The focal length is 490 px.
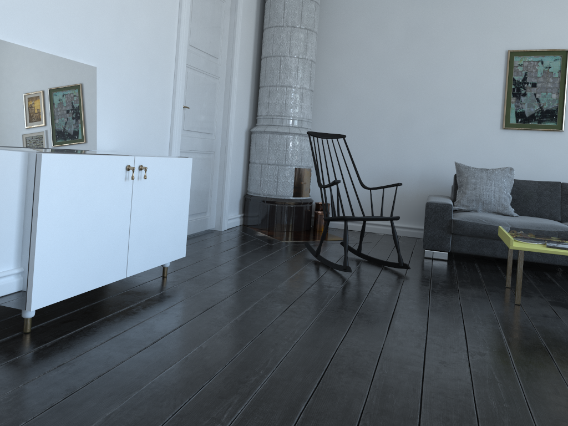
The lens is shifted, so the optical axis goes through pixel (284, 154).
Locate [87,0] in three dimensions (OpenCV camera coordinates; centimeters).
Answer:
(-115, -90, 285)

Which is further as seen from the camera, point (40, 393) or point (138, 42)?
point (138, 42)

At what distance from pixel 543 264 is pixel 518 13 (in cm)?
252

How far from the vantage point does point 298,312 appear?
8.11ft

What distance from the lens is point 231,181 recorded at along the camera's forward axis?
16.4ft

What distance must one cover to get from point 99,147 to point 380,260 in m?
2.19

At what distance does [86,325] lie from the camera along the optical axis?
2102mm

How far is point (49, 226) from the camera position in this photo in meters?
1.94

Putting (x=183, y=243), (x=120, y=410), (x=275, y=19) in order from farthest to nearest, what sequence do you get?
(x=275, y=19) → (x=183, y=243) → (x=120, y=410)

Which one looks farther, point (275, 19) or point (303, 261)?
point (275, 19)

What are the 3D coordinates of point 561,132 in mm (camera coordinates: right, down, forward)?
(2765, -224, 4875)

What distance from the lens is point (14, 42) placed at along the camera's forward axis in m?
2.39

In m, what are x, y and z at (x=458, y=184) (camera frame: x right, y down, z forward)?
(1.66, 0.29, 4.63)

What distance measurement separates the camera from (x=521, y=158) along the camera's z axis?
4979 mm

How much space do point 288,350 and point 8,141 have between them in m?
1.63

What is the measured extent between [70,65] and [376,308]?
2.16 m

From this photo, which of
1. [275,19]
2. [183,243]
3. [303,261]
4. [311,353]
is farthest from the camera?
[275,19]

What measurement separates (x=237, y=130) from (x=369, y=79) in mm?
1610

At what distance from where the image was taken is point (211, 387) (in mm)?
1628

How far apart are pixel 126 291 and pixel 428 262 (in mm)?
2449

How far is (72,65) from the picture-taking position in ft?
9.04

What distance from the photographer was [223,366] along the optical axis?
1790mm

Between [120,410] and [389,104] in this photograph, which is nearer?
[120,410]
